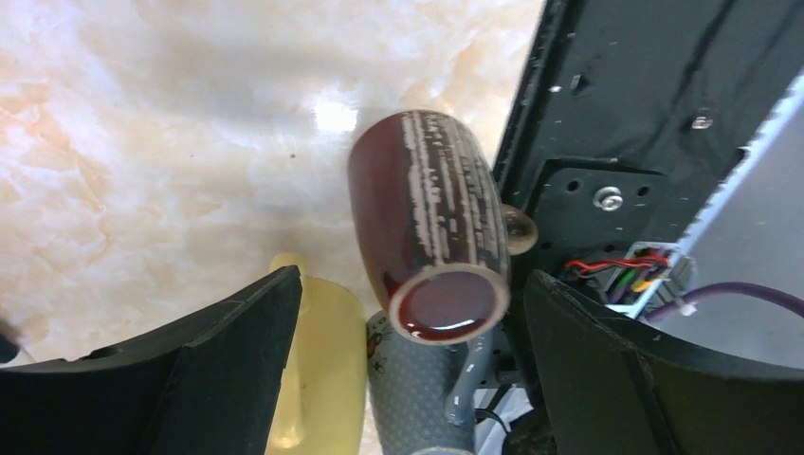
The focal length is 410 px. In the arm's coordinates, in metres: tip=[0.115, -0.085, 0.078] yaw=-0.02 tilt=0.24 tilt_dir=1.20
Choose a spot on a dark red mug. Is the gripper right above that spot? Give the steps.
Dark red mug: at (428, 199)
Where the gripper would land: (408, 280)
Offset right in the image: about 0.007 m
Offset up in the image: about 0.027 m
Image right, in the arm's axes = (cos(yaw), sin(yaw)) = (cos(-0.02), sin(-0.02)) = (1.000, -0.020)
Image up, in the arm's axes = (-sin(yaw), cos(yaw)) = (0.020, 1.000)
Move = offset right * image right + offset up * image up = 0.007 * (1.000, -0.020) + 0.027 * (0.020, 1.000) = (0.008, 0.027) m
New position = tip + move = (0.115, -0.085) + (0.008, 0.027) = (0.123, -0.058) m
Distance to move = sqrt(0.008^2 + 0.027^2) = 0.028 m
Lined up (within 0.02 m)? 0.028 >= 0.02, so no
